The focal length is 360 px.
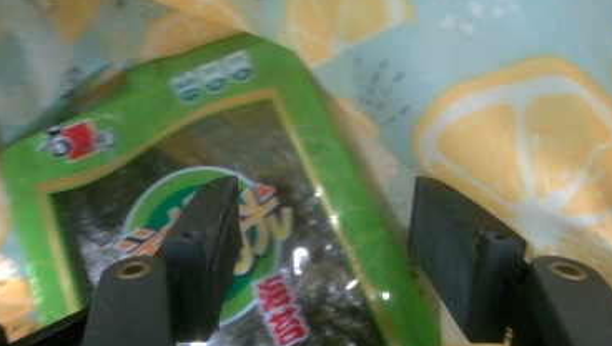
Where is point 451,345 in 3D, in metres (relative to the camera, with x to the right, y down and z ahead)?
(0.044, 0.052, 0.109)

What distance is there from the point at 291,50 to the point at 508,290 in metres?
0.10

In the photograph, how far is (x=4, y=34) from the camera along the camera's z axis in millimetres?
124

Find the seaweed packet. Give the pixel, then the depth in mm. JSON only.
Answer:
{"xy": [320, 266], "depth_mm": 110}

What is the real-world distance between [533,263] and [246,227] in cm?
7.4

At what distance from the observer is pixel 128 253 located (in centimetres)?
10.9

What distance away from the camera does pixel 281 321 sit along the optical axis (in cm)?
10.5

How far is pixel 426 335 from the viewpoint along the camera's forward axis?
0.11m

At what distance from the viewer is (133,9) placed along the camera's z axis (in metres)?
0.13

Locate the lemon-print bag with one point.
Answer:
[523,145]

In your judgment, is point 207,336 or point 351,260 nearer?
point 207,336

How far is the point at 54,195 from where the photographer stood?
0.386 feet

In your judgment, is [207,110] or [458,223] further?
[207,110]

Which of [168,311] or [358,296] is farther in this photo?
[358,296]

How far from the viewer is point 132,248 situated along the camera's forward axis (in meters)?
0.11

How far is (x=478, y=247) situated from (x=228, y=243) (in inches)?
2.04

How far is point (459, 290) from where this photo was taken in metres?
0.08

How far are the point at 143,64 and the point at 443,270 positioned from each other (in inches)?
4.66

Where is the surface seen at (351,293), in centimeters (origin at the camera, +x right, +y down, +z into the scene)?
(1.4, 3.6, 10.9)
